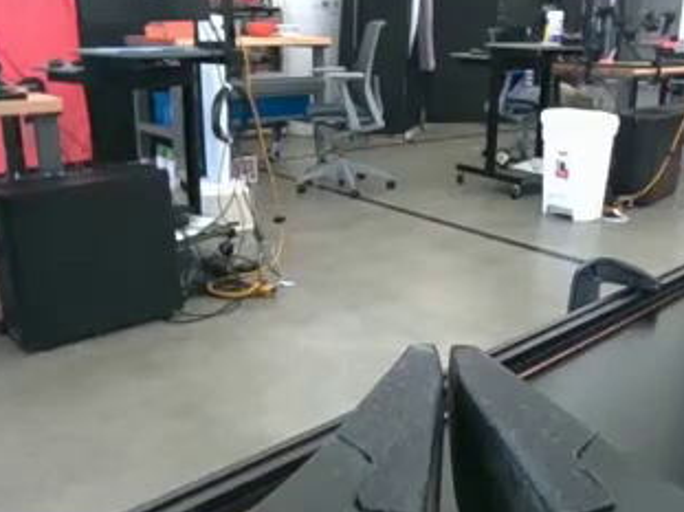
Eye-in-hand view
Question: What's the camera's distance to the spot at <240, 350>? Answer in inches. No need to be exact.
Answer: 100 in

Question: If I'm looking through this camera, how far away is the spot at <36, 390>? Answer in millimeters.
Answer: 2259 mm

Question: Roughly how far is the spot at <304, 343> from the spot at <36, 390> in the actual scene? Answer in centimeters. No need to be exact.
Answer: 88 cm

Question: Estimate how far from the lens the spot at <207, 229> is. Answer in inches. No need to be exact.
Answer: 130 in

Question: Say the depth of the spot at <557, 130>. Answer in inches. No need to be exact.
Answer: 155 in

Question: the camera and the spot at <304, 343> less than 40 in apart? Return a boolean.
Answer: false

